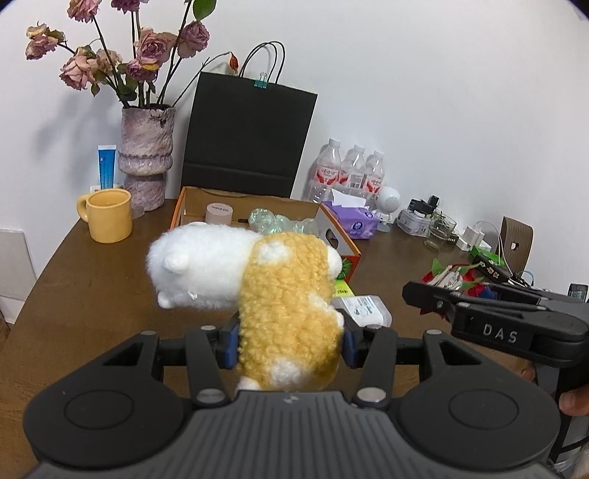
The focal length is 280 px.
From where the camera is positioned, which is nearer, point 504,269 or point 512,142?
point 504,269

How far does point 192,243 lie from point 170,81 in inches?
23.03

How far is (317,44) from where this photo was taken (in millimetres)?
543

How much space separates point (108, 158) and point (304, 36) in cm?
54.3

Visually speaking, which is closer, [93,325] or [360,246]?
[93,325]

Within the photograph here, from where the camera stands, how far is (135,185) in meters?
0.530

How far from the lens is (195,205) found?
57.5 cm

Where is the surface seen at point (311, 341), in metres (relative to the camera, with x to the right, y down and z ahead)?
(0.008, 0.039, 0.110)

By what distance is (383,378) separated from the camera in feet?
0.221

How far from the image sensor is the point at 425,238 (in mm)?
827

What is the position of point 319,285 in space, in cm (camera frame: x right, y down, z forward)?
(1.3, 1.8, 13.3)

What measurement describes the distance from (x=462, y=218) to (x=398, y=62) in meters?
0.673

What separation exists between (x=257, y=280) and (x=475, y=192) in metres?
1.122

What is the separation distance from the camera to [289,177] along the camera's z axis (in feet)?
1.976

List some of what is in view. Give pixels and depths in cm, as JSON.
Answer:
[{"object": "plush hamster", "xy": [258, 287], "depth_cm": 12.7}, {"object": "wooden table", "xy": [91, 295], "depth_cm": 32.7}, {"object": "small white packet", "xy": [362, 309], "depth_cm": 39.1}]

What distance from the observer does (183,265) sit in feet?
0.441

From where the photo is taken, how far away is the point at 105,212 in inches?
15.90

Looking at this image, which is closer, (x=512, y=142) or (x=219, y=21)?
(x=219, y=21)
